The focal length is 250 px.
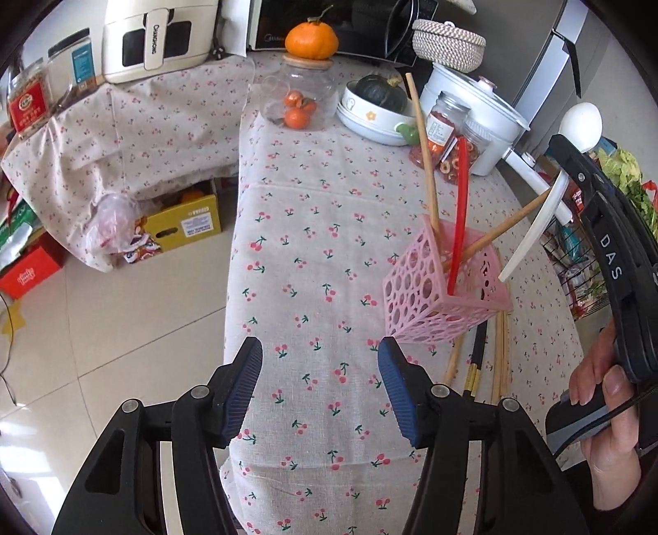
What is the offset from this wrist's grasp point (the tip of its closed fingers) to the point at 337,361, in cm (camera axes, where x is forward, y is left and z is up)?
(7.9, -1.4, -3.8)

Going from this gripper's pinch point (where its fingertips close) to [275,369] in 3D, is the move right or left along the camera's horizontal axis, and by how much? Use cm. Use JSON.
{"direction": "left", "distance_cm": 3.7}

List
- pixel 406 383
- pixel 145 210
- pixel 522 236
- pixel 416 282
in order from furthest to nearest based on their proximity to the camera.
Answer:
pixel 145 210, pixel 522 236, pixel 416 282, pixel 406 383

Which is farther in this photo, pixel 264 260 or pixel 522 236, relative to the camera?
pixel 522 236

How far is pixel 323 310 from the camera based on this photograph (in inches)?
9.12

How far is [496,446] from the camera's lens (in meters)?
0.049

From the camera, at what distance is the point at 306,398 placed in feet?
0.619

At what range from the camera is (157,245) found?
1.684ft

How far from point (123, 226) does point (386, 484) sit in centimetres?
53.5

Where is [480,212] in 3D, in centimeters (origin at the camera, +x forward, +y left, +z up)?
(38.2, -28.8, 11.9)

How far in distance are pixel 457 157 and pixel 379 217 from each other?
217 millimetres

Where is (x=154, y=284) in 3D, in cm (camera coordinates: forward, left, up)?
(50.7, 39.8, -1.7)

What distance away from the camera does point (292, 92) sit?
314 mm

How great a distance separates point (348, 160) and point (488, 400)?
0.374 meters

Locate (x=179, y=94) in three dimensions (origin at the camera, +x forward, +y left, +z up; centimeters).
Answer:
(32.4, 26.8, 34.6)

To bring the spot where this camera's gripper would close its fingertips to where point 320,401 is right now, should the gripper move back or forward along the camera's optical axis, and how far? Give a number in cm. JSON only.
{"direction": "forward", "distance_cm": 5.9}

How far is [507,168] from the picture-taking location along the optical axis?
1.795ft

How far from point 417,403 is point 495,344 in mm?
261

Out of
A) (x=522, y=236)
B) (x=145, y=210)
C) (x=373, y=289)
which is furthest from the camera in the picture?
(x=145, y=210)

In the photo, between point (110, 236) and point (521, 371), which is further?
point (110, 236)

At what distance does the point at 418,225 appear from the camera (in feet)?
1.047

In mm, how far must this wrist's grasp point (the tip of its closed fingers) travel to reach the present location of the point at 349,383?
94

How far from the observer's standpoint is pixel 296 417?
0.586 feet

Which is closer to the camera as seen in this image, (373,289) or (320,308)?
(320,308)

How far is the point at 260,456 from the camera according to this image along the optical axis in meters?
0.155

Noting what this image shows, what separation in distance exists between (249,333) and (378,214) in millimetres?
212

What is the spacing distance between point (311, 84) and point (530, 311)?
0.499m
